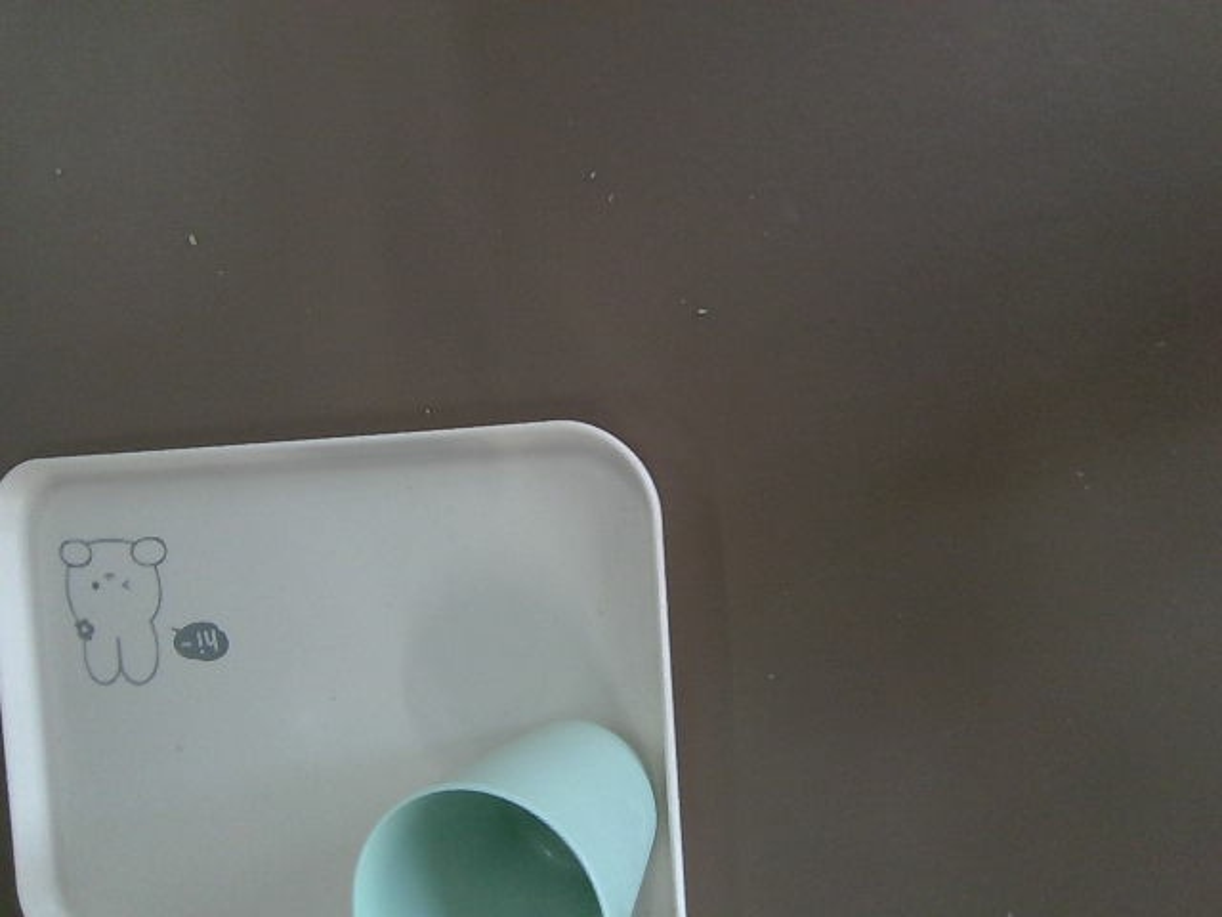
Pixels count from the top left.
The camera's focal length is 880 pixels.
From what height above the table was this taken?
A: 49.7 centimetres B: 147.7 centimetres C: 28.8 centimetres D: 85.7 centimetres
C

